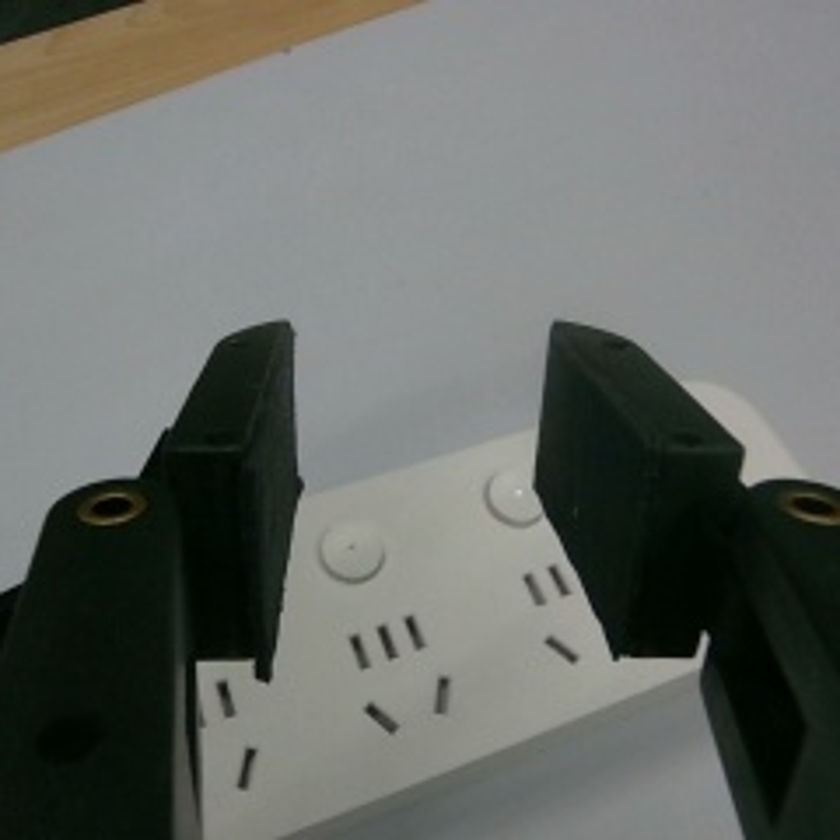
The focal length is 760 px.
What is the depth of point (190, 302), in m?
0.25
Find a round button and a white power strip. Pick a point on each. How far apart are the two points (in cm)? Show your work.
Round button: pixel (355, 551), depth: about 17.3 cm
White power strip: pixel (442, 659), depth: about 16.2 cm
Gap across the image: about 2.9 cm
Depth gap = 17.3 - 16.2 = 1.1 cm
Straight-line distance = sqrt(gap across the image^2 + depth gap^2) = sqrt(2.9^2 + 1.1^2) = 3.1 cm
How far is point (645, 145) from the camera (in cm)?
30.9
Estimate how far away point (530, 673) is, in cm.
16.2
